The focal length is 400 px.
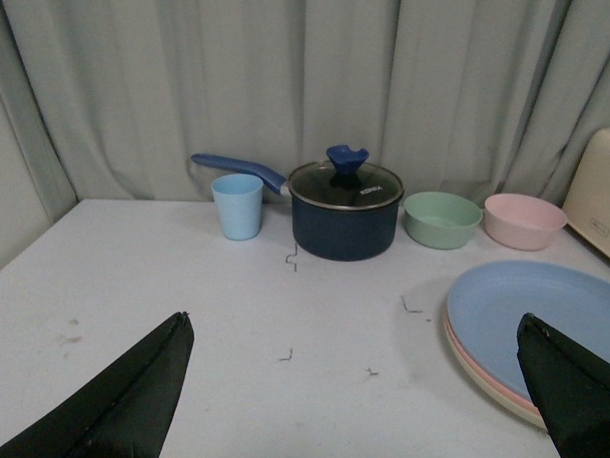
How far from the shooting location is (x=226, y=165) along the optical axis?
0.64m

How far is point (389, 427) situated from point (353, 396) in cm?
4.3

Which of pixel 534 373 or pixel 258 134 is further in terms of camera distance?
pixel 258 134

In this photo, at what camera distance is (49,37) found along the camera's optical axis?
1.792 feet

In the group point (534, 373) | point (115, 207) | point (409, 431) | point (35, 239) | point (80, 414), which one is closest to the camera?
point (80, 414)

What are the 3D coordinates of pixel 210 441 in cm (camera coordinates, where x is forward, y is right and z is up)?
(34.1, -8.1, -18.3)

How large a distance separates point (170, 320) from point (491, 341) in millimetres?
413

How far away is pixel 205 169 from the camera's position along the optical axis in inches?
26.62

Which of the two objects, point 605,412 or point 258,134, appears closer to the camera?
point 605,412

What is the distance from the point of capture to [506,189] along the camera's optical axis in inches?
26.89

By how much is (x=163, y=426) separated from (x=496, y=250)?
609 millimetres

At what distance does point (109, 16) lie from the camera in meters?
0.54

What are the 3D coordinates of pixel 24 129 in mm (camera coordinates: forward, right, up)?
(590, -413, 146)

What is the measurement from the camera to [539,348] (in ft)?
0.30

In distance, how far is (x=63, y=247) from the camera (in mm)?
603

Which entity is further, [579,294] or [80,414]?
[579,294]

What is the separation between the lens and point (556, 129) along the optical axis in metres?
0.61

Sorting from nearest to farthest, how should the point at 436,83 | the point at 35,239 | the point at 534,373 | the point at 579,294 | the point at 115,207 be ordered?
the point at 534,373 < the point at 579,294 < the point at 436,83 < the point at 35,239 < the point at 115,207

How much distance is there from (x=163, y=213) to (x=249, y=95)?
0.25m

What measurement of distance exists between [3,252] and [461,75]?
70.0 centimetres

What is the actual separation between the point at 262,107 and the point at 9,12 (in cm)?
35.2

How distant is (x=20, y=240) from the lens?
601 mm

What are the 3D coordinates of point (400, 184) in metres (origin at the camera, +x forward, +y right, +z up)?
(0.581, 0.138, 0.064)
